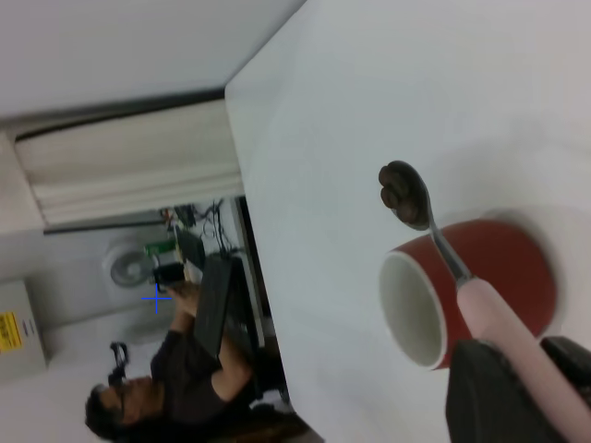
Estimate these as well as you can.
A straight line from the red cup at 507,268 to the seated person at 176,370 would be 190 centimetres long.
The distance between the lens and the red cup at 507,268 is 34 centimetres.
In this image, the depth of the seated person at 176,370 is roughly 208 centimetres.
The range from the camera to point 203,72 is 79 centimetres.
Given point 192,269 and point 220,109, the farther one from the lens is point 192,269.
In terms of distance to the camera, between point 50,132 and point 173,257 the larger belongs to point 173,257.
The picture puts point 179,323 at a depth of 218 centimetres.
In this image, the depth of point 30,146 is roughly 87 centimetres.
